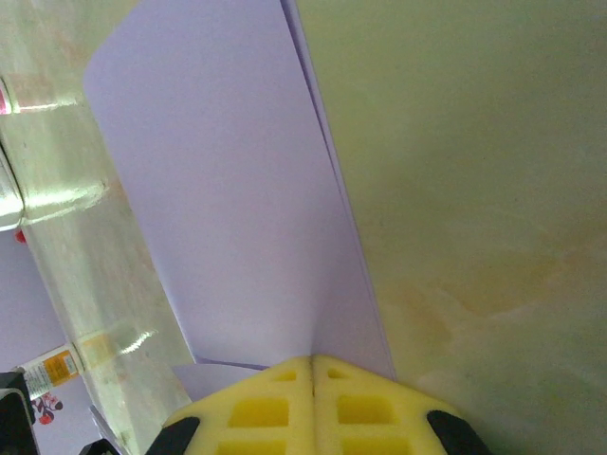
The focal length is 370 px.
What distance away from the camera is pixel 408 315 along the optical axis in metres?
0.07

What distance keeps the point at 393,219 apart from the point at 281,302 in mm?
44

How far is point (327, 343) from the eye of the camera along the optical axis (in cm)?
8.8

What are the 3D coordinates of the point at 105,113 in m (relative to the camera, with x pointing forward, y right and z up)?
(0.143, -0.078, 0.045)

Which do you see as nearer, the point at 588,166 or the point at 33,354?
the point at 588,166

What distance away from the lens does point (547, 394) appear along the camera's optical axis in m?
0.05

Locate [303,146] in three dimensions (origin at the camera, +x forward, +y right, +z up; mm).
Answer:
(73, 0, 16)

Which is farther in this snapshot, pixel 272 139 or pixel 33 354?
pixel 33 354

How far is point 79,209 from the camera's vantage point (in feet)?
0.76

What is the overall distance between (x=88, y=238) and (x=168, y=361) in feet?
0.34

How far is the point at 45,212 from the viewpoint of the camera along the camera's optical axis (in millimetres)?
330

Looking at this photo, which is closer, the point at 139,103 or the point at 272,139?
the point at 272,139

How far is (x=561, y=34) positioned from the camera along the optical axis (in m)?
0.04

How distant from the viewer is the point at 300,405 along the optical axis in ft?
0.22

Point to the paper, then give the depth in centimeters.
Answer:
(228, 190), 9.7 centimeters

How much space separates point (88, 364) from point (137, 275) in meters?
0.35

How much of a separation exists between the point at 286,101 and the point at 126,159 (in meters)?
0.10

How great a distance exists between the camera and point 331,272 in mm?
79
